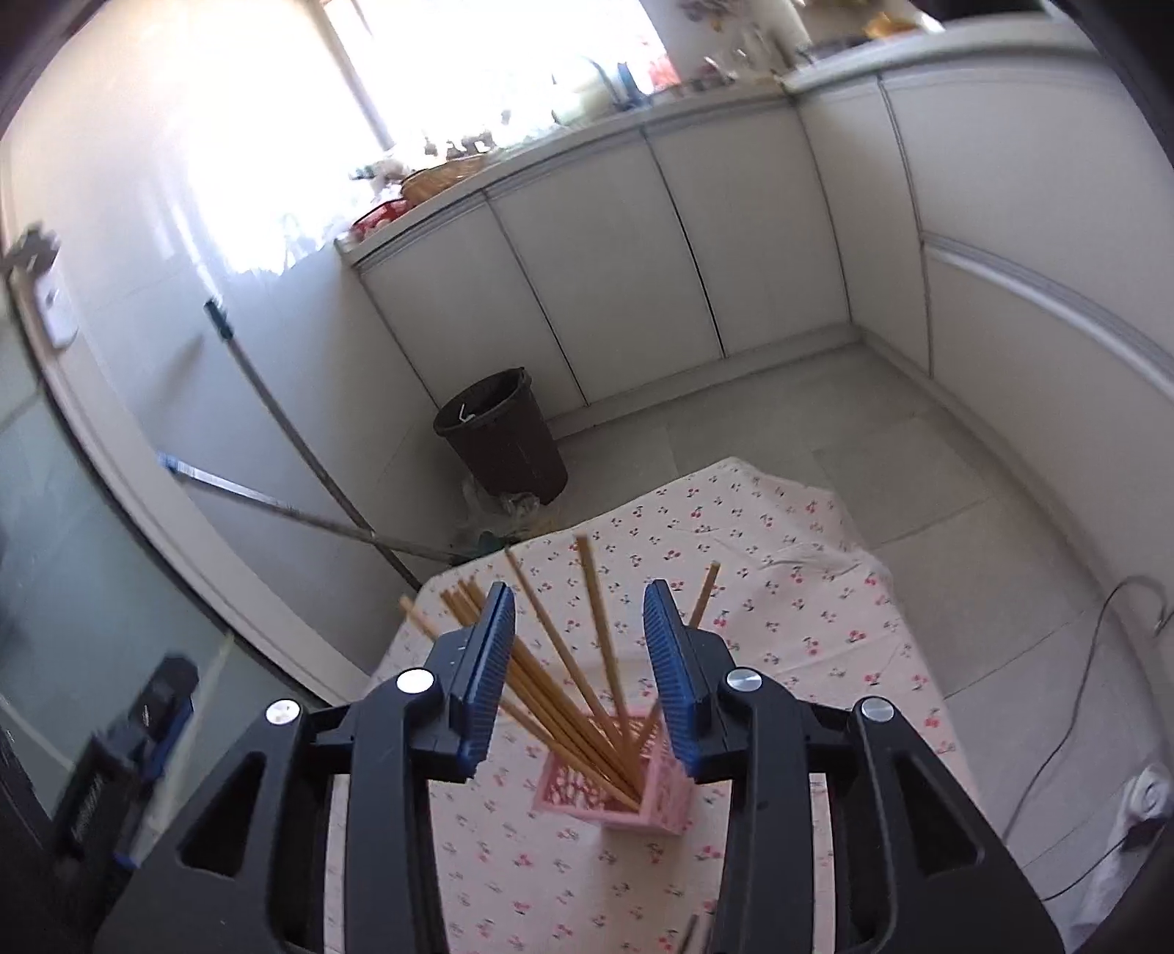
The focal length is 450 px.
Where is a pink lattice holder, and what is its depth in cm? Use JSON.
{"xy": [564, 793], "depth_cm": 24.7}
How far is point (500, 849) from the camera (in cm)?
28.7
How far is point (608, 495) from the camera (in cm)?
104.3
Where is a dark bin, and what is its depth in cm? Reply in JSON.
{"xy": [495, 425], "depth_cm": 95.1}
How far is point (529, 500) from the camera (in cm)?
101.1
